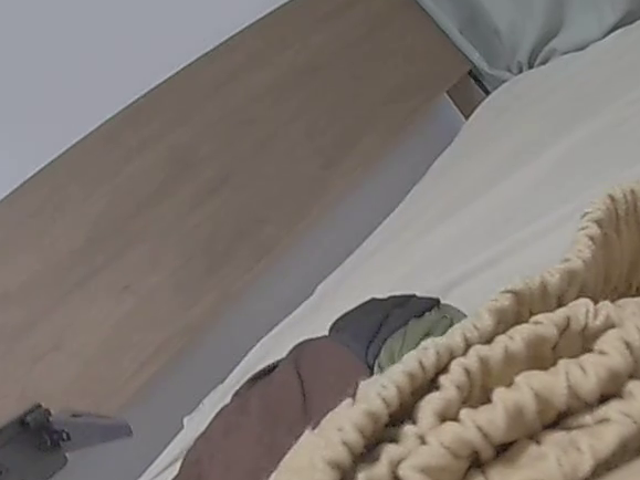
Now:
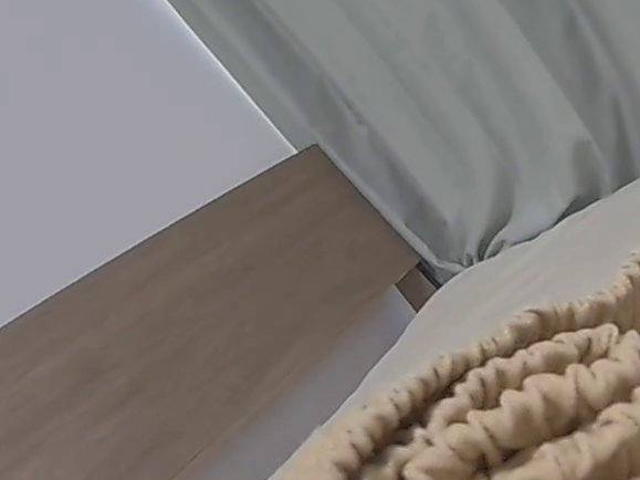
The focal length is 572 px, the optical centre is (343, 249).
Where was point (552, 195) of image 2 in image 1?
[603, 8]
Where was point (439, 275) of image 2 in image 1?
[488, 82]
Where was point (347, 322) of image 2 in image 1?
[408, 121]
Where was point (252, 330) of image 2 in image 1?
[325, 125]
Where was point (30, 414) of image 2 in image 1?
[131, 205]
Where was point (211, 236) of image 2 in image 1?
[282, 39]
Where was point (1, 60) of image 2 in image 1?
out of view
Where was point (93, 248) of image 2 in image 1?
[169, 53]
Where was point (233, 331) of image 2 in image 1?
[308, 126]
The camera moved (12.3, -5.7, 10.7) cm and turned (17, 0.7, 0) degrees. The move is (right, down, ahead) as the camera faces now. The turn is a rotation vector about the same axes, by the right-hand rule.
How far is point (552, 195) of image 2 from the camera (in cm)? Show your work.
Same point in image 1: (603, 8)
Lens distortion: too large to triangulate
Estimated depth ≈ 109.8 cm
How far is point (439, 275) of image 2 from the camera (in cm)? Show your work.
Same point in image 1: (488, 82)
Lens distortion: too large to triangulate
Estimated depth ≈ 136.3 cm
